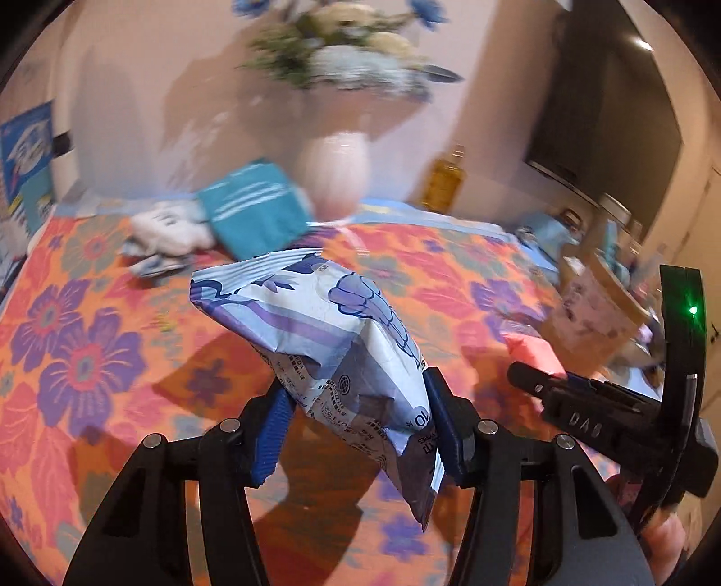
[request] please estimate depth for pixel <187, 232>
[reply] Around 0.207m
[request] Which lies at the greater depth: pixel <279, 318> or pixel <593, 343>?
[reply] Pixel <593, 343>
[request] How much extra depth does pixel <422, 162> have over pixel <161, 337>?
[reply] Around 0.257m
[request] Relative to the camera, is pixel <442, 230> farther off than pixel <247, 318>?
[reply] Yes
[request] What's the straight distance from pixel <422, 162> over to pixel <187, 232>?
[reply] Around 0.385m
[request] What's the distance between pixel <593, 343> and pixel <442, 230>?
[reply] Around 0.266m
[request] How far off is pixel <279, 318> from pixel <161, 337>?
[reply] Around 0.150m
